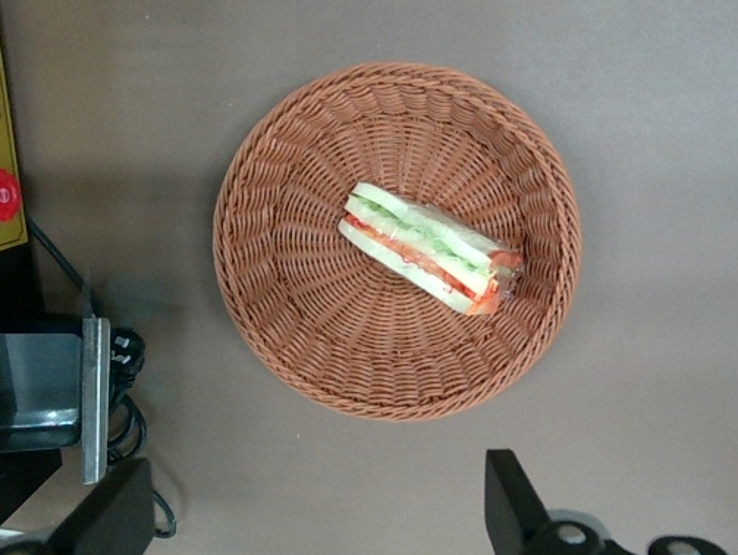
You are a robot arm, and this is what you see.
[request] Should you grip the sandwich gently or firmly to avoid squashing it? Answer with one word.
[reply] Gently
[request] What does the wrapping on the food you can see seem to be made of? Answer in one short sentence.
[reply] It seems to be made of clear plastic.
[request] How far into the scene is pixel (457, 200), counting from the camera? Give it in cm. Return JSON.
[reply] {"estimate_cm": 47.2}
[request] I'd like the distance from the camera to the basket at (297, 331). Give it in cm. Return JSON.
[reply] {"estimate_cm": 51.0}
[request] Taking depth into account, what's the distance between pixel (457, 200) and the basket at (297, 331)? Give it in cm. Return JSON.
[reply] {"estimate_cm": 18.1}
[request] What distance is pixel (107, 542) from the camera at? Give it in cm. Return JSON.
[reply] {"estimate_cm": 12.3}
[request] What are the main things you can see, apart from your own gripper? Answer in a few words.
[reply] Wicker basket, wrapped sandwich, black cable, metal object, red button on yellow panel
